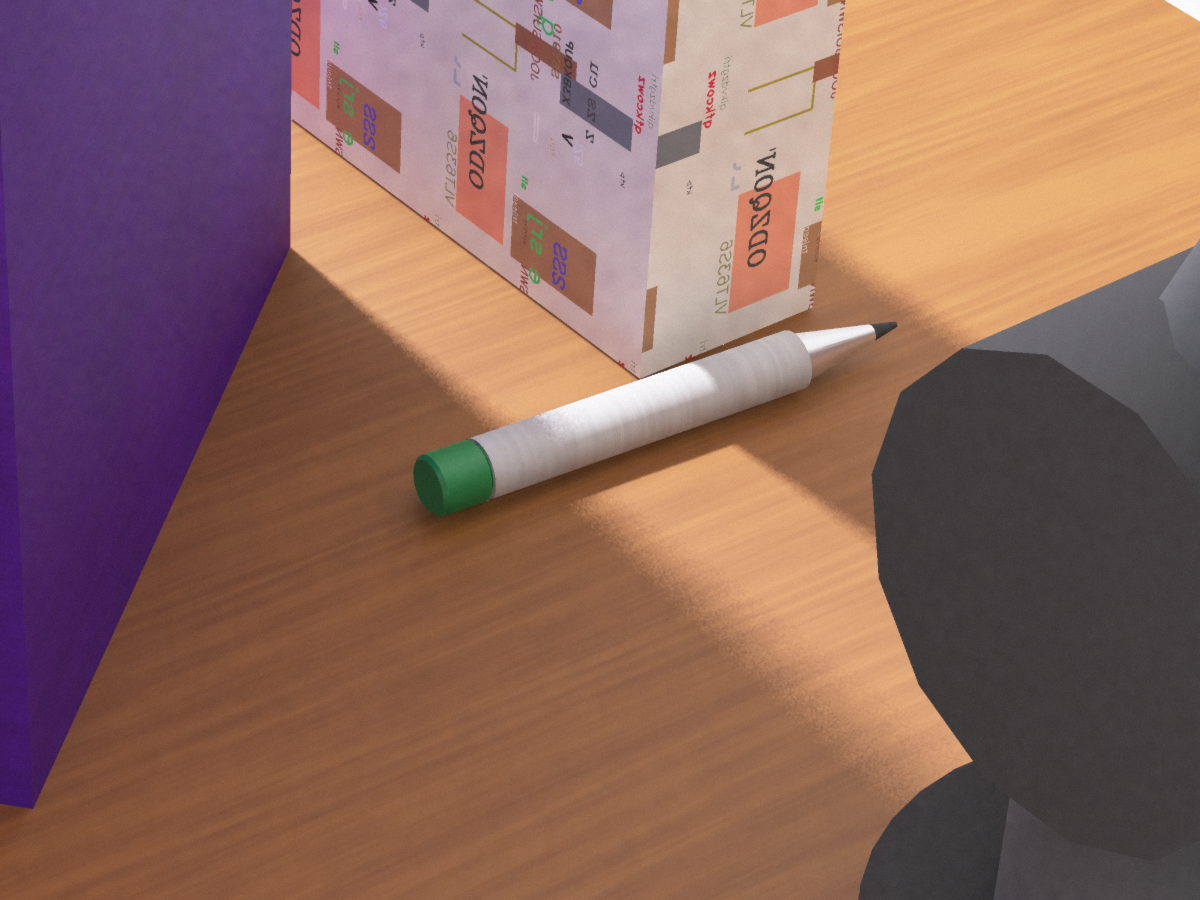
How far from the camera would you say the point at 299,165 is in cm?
99.9

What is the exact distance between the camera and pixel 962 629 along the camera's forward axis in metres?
0.66

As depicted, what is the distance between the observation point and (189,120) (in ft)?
2.72

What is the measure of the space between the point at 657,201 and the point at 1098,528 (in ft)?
0.97

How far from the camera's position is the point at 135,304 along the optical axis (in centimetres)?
80.5

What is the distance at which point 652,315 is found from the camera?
913 mm

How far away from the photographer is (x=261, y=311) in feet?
3.08

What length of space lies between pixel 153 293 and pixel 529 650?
11.8cm

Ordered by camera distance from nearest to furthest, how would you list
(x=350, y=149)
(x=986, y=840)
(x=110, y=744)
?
(x=986, y=840) → (x=110, y=744) → (x=350, y=149)

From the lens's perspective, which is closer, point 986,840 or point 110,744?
point 986,840

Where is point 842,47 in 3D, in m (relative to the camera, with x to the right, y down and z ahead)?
(0.071, -0.119, 1.070)

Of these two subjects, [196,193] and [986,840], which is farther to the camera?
[196,193]

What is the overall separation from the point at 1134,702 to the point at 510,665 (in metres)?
0.23

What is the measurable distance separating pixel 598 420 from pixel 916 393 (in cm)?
24.8

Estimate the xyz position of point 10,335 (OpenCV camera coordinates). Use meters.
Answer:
(-0.115, -0.022, 0.708)

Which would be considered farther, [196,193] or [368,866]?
[196,193]

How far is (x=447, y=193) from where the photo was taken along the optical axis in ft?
3.17

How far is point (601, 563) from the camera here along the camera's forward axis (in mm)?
861

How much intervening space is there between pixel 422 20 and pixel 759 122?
0.333 ft

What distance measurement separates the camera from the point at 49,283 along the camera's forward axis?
0.73 metres

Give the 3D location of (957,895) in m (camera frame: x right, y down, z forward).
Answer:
(0.071, 0.089, 0.721)

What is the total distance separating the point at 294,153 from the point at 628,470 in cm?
16.9

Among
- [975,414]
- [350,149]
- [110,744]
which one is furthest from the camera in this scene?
[350,149]
